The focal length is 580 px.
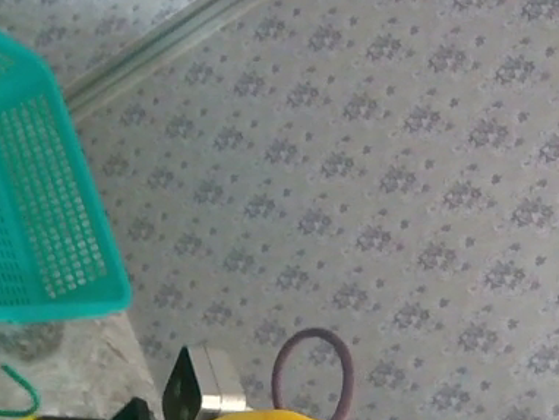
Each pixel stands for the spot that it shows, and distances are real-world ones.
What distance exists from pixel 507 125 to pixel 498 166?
5.4 centimetres

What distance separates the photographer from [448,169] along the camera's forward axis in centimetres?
77.5

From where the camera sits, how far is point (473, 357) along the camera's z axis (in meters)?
0.750

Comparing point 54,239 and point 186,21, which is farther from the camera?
point 186,21

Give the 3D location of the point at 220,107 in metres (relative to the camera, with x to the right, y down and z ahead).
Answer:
(-0.091, -0.156, 0.881)

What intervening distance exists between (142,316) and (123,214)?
168 millimetres

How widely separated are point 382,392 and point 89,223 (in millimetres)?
447

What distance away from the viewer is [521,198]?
2.446 feet

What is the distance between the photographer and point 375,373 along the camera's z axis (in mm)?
786

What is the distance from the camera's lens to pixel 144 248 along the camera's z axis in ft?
2.974

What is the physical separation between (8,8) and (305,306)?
554mm

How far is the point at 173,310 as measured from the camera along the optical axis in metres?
0.883

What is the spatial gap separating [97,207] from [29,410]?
248mm

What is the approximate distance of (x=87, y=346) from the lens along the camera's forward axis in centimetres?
70.8

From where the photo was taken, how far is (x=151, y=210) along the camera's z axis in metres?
0.906

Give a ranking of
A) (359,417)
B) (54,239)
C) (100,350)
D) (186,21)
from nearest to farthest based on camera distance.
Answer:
(54,239) < (100,350) < (359,417) < (186,21)

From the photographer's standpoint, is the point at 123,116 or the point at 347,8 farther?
the point at 123,116

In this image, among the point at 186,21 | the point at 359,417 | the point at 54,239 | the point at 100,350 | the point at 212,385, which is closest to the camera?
the point at 212,385

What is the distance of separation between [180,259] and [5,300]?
12.19 inches

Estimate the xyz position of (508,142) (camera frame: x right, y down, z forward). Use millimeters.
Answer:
(295, -86, 755)

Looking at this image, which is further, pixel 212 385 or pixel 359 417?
pixel 359 417

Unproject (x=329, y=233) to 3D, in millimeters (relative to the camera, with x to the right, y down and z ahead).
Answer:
(71, 34, 818)

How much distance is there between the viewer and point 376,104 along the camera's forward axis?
81.0 centimetres
